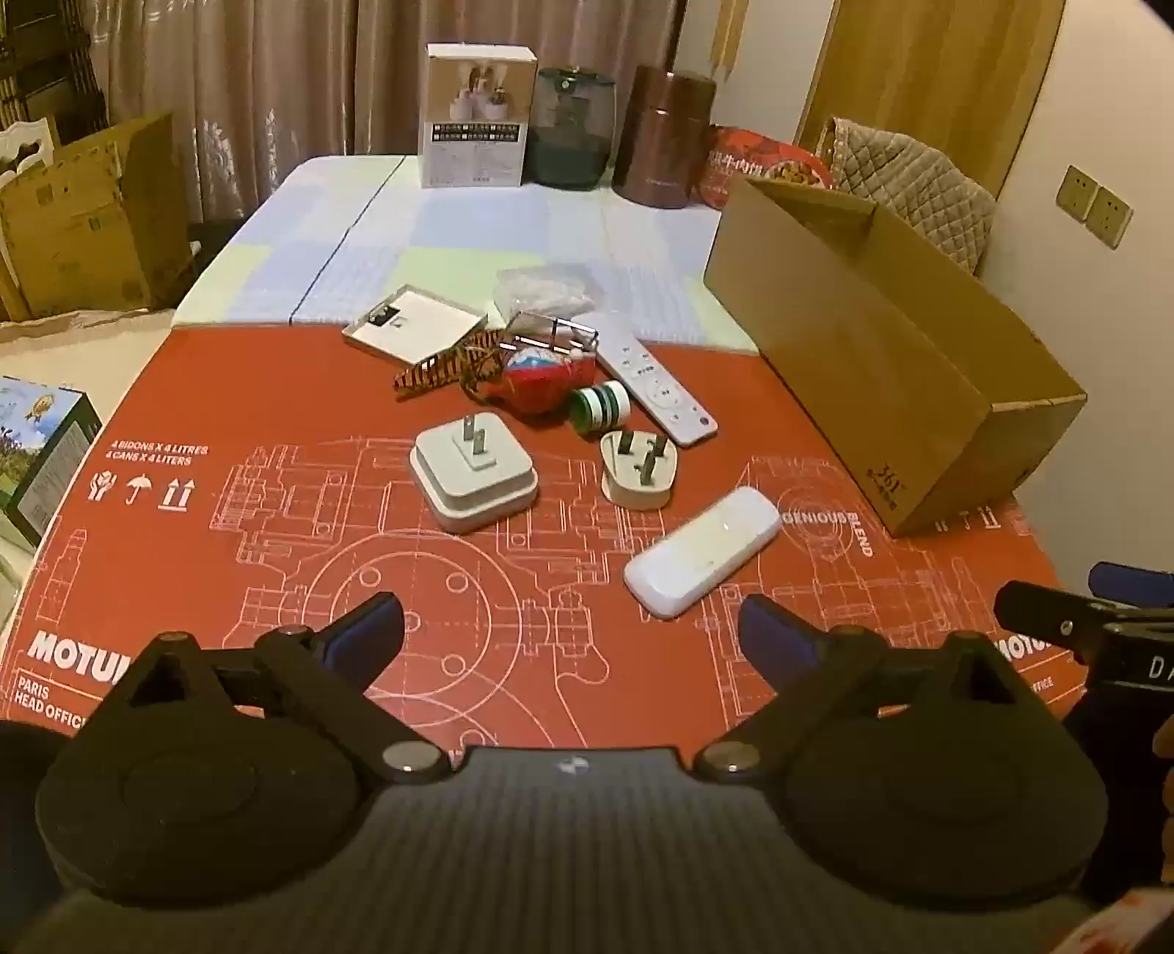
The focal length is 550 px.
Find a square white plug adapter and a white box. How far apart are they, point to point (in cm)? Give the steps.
Square white plug adapter: at (475, 475), depth ~ 30.1 cm
White box: at (475, 87), depth ~ 53.7 cm
Gap across the image ~ 46.4 cm
Depth gap = 53.7 - 30.1 = 23.6 cm
Straight-line distance = sqrt(gap across the image**2 + depth gap**2) = sqrt(46.4**2 + 23.6**2) = 52.1 cm
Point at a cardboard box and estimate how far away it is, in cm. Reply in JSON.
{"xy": [935, 395], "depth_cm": 29.3}
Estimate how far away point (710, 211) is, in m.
0.702
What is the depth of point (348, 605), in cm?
26.5
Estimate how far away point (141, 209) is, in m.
0.786
